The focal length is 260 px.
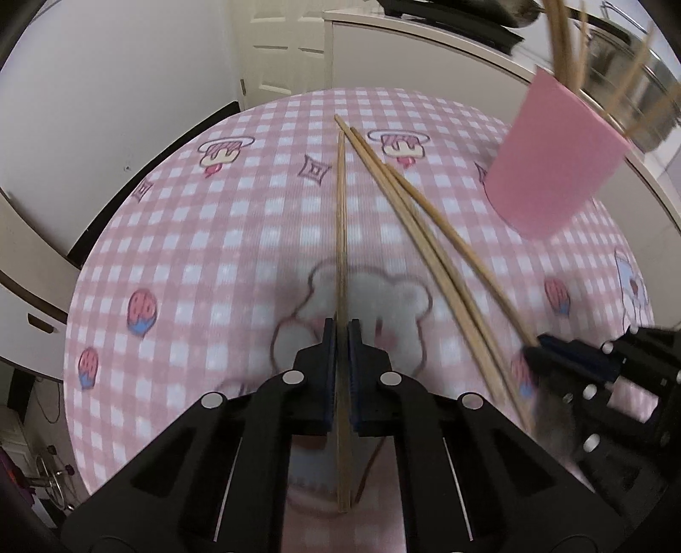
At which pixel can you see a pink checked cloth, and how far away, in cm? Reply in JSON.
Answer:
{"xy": [204, 255], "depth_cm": 14.5}

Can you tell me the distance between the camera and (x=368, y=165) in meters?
0.181

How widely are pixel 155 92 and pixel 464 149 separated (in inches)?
55.86

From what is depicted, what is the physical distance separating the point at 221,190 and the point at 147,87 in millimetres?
1315

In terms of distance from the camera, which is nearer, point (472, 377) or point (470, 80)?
point (472, 377)

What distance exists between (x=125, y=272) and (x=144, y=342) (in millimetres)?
56

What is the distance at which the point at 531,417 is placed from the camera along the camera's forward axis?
0.101 m

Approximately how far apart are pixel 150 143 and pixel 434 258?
4.913ft

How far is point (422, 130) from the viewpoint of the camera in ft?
0.694

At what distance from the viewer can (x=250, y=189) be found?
17.1cm

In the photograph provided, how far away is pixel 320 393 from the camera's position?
0.254 feet

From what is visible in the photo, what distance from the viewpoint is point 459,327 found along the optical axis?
129mm

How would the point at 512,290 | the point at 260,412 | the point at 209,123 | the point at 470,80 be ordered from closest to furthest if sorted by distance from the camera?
1. the point at 260,412
2. the point at 512,290
3. the point at 470,80
4. the point at 209,123

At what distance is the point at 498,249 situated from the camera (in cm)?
15.4

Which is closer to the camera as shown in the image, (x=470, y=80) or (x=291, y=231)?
(x=291, y=231)

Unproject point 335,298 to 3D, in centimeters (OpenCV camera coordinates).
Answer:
(-0.4, 1.9, 13.5)

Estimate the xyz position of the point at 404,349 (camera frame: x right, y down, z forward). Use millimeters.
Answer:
(30, 43, 123)

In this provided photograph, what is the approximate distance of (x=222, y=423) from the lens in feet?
0.197
